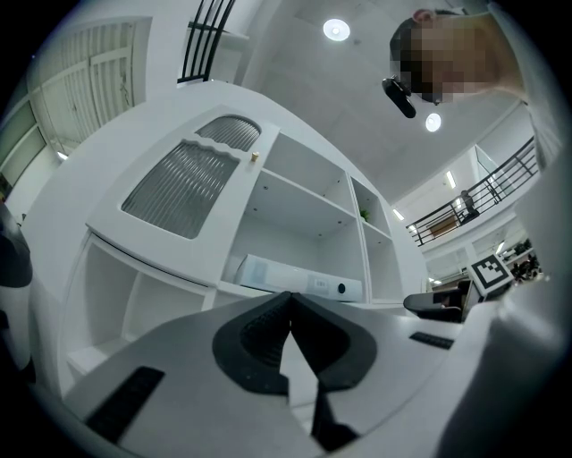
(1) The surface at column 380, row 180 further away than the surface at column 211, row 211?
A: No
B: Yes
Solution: B
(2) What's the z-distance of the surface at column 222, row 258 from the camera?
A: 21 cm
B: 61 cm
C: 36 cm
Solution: A
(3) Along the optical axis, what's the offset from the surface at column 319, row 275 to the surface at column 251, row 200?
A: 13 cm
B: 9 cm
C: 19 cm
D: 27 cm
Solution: C
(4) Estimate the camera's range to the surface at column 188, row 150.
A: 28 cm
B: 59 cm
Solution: A
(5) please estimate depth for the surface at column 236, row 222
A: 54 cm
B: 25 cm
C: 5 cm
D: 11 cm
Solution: B
